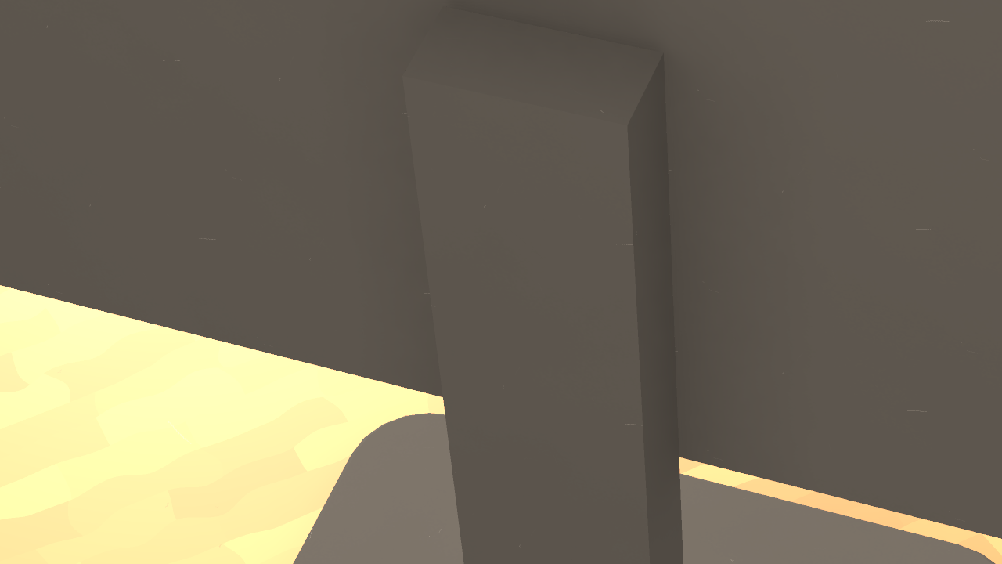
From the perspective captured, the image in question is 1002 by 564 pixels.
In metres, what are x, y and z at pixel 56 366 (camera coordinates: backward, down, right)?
(-1.016, 0.028, -0.150)

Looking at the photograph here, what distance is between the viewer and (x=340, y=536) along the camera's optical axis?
3.101 ft

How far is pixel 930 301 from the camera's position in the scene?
720 millimetres

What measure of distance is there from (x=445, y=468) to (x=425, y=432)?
0.055ft

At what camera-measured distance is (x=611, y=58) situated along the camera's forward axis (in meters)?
0.69

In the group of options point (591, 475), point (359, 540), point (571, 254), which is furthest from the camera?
point (359, 540)

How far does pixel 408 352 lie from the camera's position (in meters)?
0.81

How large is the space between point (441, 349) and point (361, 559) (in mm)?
193

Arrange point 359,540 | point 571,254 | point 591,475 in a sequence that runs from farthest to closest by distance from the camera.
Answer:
1. point 359,540
2. point 591,475
3. point 571,254

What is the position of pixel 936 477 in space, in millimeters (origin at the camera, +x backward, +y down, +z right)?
(-767, 50, 111)

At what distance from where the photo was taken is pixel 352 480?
37.81 inches

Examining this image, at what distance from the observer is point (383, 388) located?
1.00 metres

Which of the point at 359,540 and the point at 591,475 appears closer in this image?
the point at 591,475

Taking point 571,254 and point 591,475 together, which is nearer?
point 571,254

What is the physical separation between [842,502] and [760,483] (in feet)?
0.09

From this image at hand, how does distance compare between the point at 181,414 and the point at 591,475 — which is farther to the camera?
the point at 181,414

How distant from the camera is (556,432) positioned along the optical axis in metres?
0.77

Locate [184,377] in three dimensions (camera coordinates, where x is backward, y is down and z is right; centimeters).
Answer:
(-100.9, 3.2, -10.6)

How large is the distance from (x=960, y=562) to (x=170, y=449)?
260 millimetres

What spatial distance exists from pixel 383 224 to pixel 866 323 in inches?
5.10

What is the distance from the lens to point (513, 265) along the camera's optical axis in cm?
72.6

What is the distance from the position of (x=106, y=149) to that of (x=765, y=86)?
19.8 centimetres

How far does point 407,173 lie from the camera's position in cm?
75.8
